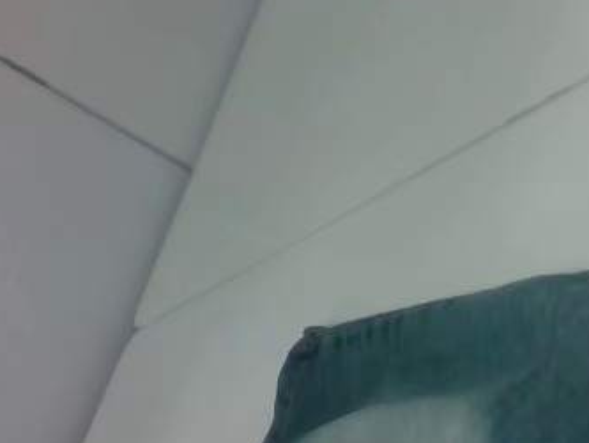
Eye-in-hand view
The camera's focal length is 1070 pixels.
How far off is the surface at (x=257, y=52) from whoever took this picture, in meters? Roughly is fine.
The depth is 1.12 meters.
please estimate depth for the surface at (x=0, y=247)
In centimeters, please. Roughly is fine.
Maybe 97 centimeters.
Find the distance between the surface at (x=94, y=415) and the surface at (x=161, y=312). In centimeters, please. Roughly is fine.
The distance is about 11 centimeters.
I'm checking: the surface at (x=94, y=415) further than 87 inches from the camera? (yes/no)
No
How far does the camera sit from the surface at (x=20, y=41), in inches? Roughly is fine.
Somewhere near 41 inches.
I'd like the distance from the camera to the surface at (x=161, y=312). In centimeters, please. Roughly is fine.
Roughly 95 centimeters.
